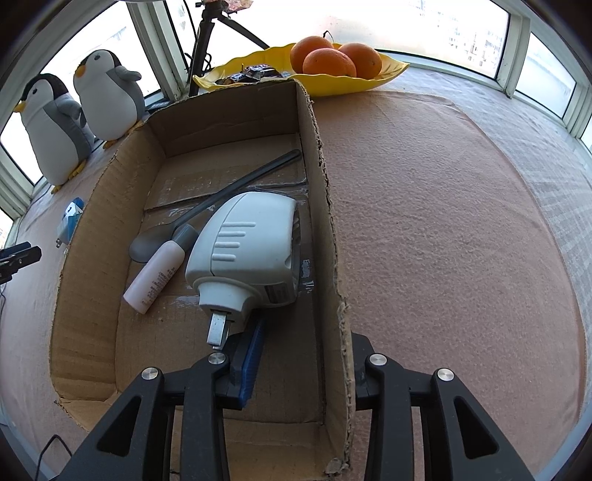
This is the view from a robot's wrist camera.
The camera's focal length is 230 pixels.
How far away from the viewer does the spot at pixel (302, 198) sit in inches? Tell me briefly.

6.6 inches, roughly.

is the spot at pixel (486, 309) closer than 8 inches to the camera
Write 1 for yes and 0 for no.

1

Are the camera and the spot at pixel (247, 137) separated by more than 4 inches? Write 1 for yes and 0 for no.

1

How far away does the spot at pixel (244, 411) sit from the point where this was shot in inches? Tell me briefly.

Roughly 4.2 inches from the viewpoint.

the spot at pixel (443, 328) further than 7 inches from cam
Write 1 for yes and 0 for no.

0

